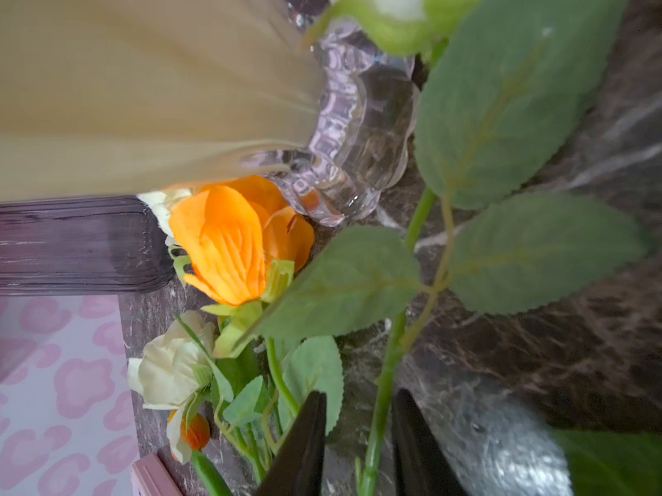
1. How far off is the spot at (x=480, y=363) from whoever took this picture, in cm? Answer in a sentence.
The distance from the camera to the spot at (x=480, y=363) is 10.0 cm.
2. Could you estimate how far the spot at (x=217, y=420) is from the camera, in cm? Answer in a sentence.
The distance from the camera to the spot at (x=217, y=420) is 18.8 cm.
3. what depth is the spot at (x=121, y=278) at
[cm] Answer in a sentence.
The z-distance from the camera to the spot at (x=121, y=278) is 29.6 cm.
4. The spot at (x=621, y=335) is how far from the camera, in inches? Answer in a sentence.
The depth of the spot at (x=621, y=335) is 2.9 in.
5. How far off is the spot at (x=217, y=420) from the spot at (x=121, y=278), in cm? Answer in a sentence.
The segment joining the spot at (x=121, y=278) and the spot at (x=217, y=420) has a length of 18.8 cm.
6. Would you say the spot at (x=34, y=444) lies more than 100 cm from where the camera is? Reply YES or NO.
NO
